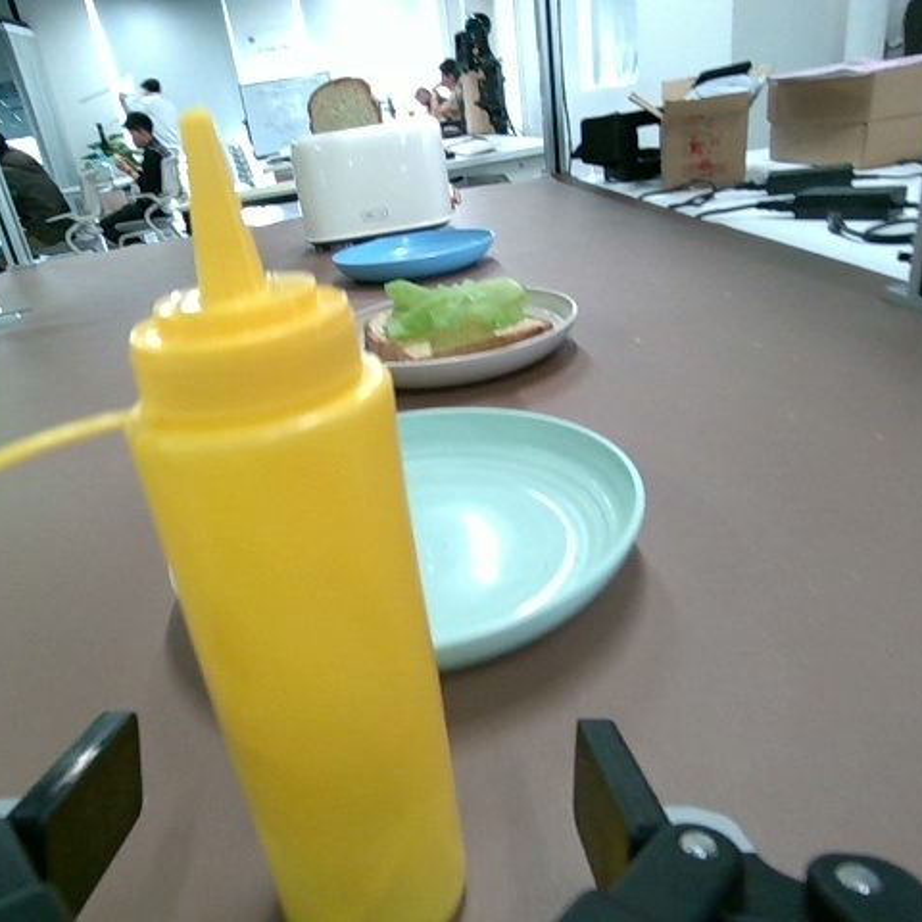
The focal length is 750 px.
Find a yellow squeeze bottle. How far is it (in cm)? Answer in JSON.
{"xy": [266, 446], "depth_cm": 11.3}
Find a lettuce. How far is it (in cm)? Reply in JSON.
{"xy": [450, 315], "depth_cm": 51.9}
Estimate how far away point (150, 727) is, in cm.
25.3
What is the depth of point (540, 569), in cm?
29.0
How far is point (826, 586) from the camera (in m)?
0.269
